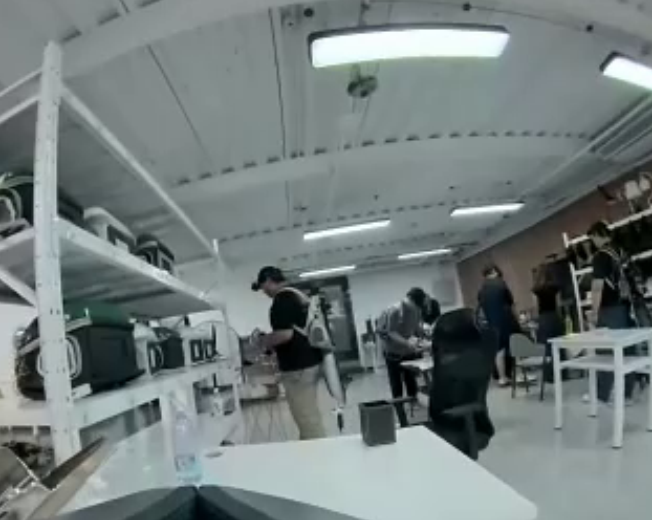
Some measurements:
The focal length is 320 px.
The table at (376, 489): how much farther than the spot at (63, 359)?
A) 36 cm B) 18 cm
B

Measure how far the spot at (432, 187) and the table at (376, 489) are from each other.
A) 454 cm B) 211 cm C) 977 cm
A

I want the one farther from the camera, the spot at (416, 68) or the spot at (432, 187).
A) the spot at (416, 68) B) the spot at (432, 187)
B

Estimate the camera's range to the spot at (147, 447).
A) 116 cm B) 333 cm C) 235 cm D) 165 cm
A

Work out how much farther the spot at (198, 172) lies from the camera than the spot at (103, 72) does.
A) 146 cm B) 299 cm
A

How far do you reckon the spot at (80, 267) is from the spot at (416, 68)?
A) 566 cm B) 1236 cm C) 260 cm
C

